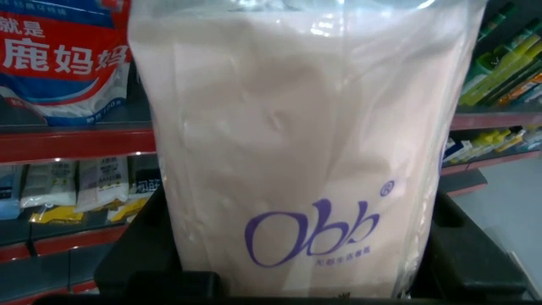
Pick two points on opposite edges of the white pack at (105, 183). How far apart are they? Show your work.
Real size ≈ 11.4 cm
Opposite edges: (80, 185), (128, 182)
Size in pixels = √((128 − 80)² + (185 − 182)²) = 48 px
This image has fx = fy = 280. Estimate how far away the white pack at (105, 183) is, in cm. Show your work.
Distance from the camera = focal length × real size ÷ size in pixels = 280 × 11.4 ÷ 48 = 66.5 cm
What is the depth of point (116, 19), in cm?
25.9
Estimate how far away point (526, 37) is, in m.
0.588
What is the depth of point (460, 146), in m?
1.121
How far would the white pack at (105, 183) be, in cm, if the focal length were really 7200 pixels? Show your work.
Distance from the camera = focal length × real size ÷ size in pixels = 7200 × 11.4 ÷ 48 = 1710.0 cm
